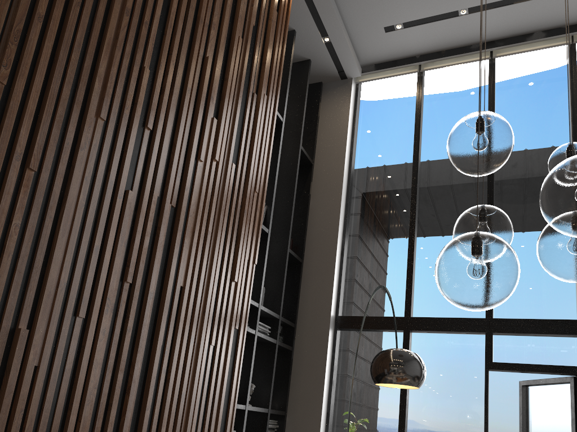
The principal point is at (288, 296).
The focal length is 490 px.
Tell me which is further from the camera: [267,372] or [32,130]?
[267,372]

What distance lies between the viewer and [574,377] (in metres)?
4.82

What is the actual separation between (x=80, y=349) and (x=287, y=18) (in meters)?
4.29

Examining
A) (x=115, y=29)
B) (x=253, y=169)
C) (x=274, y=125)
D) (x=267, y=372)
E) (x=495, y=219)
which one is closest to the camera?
(x=495, y=219)

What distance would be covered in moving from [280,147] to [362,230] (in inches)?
58.6

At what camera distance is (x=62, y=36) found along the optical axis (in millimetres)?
2639

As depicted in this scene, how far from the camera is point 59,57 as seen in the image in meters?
2.60

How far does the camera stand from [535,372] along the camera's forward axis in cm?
491

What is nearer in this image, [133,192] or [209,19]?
[133,192]

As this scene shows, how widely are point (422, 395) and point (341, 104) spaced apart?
3881 mm

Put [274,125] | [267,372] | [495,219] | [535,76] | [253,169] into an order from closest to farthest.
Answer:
[495,219] < [253,169] < [274,125] < [267,372] < [535,76]

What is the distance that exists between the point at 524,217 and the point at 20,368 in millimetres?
5113

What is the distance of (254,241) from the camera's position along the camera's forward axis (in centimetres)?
460

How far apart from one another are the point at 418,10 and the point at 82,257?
16.4 ft

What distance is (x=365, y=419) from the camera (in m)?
5.56

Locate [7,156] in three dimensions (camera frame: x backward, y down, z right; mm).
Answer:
(-2372, -675, -1351)

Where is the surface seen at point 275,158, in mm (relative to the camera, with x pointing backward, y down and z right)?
(-5476, -1533, -147)

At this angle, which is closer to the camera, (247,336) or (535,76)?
(247,336)

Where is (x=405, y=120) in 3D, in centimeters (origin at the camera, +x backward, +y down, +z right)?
(-639, -229, 152)

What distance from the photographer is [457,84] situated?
6.23 meters

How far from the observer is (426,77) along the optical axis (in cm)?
644

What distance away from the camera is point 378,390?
558 cm

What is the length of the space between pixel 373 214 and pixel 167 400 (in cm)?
380
